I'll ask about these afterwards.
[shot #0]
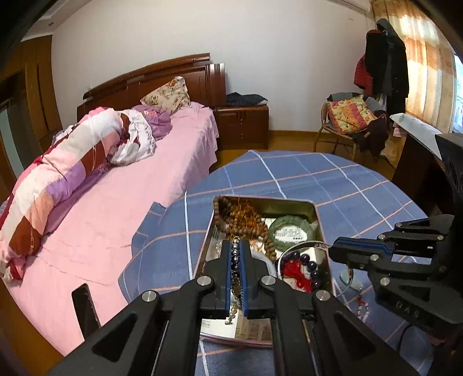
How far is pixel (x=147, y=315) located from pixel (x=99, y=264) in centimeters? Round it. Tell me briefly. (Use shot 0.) Best guess: 48 centimeters.
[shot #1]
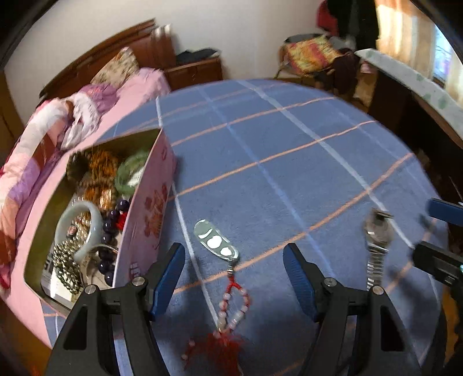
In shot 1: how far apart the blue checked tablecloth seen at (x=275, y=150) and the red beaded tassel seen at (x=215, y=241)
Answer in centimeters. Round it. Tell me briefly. I get 12 centimeters.
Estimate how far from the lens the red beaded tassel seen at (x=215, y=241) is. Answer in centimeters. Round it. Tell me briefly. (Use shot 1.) Looks like 14 centimeters.
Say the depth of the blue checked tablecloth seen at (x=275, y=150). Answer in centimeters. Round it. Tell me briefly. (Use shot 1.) Roughly 20 centimeters.
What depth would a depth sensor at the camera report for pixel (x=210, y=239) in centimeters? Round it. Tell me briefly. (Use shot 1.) That's 14 centimeters.
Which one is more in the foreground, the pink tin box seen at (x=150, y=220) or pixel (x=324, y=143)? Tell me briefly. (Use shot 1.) Going with the pink tin box seen at (x=150, y=220).
